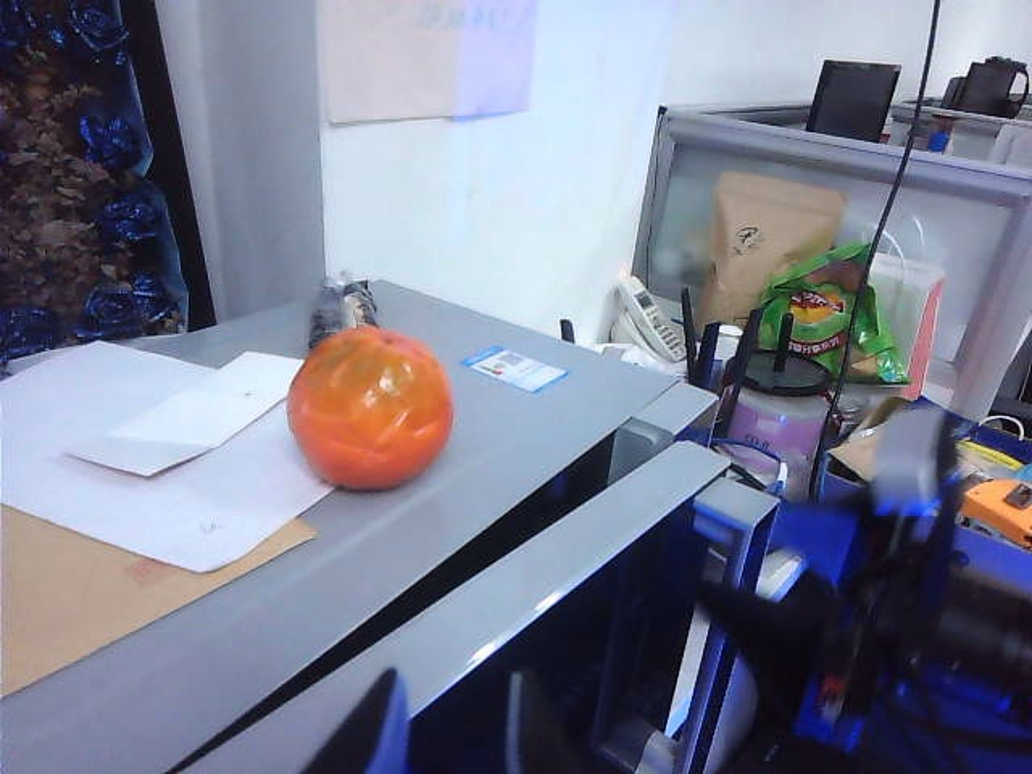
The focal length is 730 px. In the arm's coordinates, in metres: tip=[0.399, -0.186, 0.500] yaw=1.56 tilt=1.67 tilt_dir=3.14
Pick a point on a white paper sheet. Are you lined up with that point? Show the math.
White paper sheet: at (195, 516)
Where the gripper would land if it went straight down: below the image
Offset right in the image ≈ -0.135 m
Offset up in the image ≈ 0.198 m
Image right, in the arm's axes = (cos(yaw), sin(yaw)) = (cos(1.56), sin(1.56)) = (0.011, 1.000)
Image up, in the arm's axes = (-sin(yaw), cos(yaw)) = (-1.000, 0.011)
Move = offset right * image right + offset up * image up = -0.135 * (0.011, 1.000) + 0.198 * (-1.000, 0.011) = (-0.199, -0.133) m
New position = tip + move = (0.399, -0.186) + (-0.199, -0.133) = (0.200, -0.319) m
Distance to move = sqrt((-0.199)^2 + (-0.133)^2) = 0.239 m
Lined up (within 0.02 m)? 0.239 >= 0.02, so no
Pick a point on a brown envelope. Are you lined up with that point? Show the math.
Brown envelope: at (81, 592)
Where the gripper would land if it went straight down: below the image
Offset right in the image ≈ -0.157 m
Offset up in the image ≈ 0.147 m
Image right, in the arm's axes = (cos(yaw), sin(yaw)) = (cos(1.56), sin(1.56)) = (0.011, 1.000)
Image up, in the arm's axes = (-sin(yaw), cos(yaw)) = (-1.000, 0.011)
Move = offset right * image right + offset up * image up = -0.157 * (0.011, 1.000) + 0.147 * (-1.000, 0.011) = (-0.149, -0.155) m
New position = tip + move = (0.399, -0.186) + (-0.149, -0.155) = (0.250, -0.341) m
Distance to move = sqrt((-0.149)^2 + (-0.155)^2) = 0.215 m
Lined up (within 0.02 m)? 0.215 >= 0.02, so no
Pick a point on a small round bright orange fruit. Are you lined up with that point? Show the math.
Small round bright orange fruit: at (371, 395)
Where the gripper would land if it went straight down: below the image
Offset right in the image ≈ -0.060 m
Offset up in the image ≈ 0.215 m
Image right, in the arm's axes = (cos(yaw), sin(yaw)) = (cos(1.56), sin(1.56)) = (0.011, 1.000)
Image up, in the arm's axes = (-sin(yaw), cos(yaw)) = (-1.000, 0.011)
Move = offset right * image right + offset up * image up = -0.060 * (0.011, 1.000) + 0.215 * (-1.000, 0.011) = (-0.216, -0.058) m
New position = tip + move = (0.399, -0.186) + (-0.216, -0.058) = (0.183, -0.244) m
Distance to move = sqrt((-0.216)^2 + (-0.058)^2) = 0.224 m
Lined up (within 0.02 m)? 0.224 >= 0.02, so no
